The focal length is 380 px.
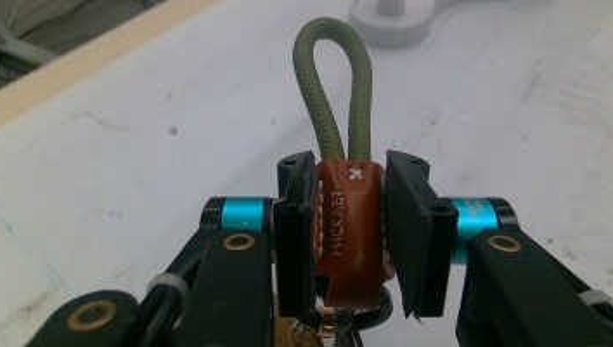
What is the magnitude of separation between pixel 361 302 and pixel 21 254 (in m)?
0.171

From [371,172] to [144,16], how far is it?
29.0cm

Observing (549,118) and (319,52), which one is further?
(319,52)

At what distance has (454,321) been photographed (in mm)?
145

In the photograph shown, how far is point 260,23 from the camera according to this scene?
0.952 ft

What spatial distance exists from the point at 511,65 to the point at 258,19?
0.185 meters

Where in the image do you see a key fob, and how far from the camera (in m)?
[348, 233], 0.096 m

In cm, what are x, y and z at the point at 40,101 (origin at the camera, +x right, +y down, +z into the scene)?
(-17.6, -4.8, 25.4)

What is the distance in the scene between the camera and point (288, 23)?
28.7cm

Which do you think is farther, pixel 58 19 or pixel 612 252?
pixel 58 19

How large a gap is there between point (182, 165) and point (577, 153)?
8.26 inches

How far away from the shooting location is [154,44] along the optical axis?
0.283 meters

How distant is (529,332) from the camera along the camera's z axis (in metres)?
0.051

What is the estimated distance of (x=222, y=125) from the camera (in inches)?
8.79

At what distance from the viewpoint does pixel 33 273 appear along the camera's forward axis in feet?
0.566

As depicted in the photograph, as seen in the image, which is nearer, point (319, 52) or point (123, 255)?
point (123, 255)

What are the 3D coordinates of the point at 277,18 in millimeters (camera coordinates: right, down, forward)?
(-22, -120, 293)

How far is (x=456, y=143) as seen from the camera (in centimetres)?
20.2
